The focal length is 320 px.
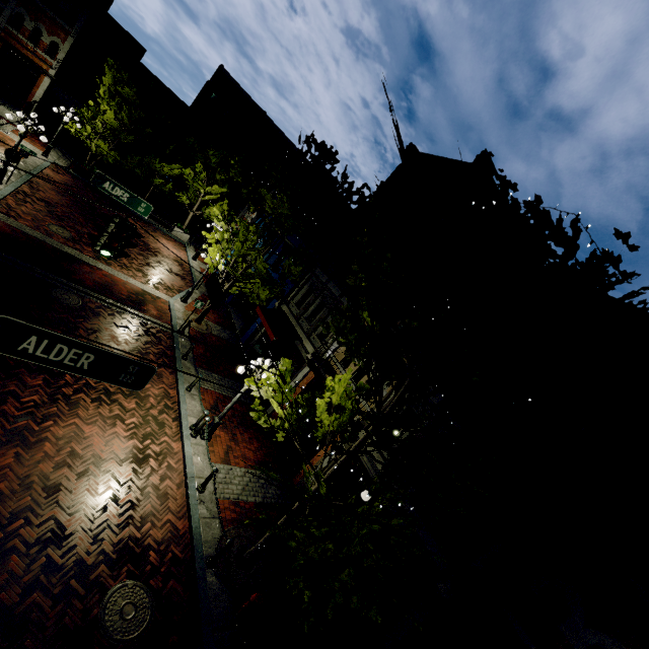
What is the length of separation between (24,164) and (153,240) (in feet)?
24.7

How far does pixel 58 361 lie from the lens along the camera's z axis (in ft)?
12.7

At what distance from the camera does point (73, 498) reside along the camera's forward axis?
7.21m

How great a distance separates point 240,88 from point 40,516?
1409 inches

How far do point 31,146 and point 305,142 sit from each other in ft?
63.6

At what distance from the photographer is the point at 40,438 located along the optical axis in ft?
25.3

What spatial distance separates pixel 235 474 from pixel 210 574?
10.8 ft

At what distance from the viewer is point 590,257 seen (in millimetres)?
3719

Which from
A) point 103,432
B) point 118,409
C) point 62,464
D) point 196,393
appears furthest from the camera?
point 196,393

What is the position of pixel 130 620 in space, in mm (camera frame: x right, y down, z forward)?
(-3740, 5693, 6250)

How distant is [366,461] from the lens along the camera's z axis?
1095 centimetres

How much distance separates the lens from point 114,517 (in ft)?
24.5

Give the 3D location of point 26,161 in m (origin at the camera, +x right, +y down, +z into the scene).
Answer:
(-17.34, -9.48, 18.91)

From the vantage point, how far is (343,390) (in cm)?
926

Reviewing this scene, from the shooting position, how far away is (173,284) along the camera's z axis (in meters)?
20.0

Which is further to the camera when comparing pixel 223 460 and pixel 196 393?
pixel 196 393

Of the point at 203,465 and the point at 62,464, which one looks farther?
the point at 203,465

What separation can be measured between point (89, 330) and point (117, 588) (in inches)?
335

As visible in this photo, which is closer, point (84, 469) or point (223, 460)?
point (84, 469)

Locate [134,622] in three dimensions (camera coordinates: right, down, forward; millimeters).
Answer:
(-3671, 5747, 6266)

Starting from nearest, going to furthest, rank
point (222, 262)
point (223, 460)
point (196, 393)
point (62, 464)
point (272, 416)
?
1. point (62, 464)
2. point (223, 460)
3. point (196, 393)
4. point (272, 416)
5. point (222, 262)

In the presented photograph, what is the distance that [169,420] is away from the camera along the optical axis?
36.1ft

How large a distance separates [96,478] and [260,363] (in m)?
5.14
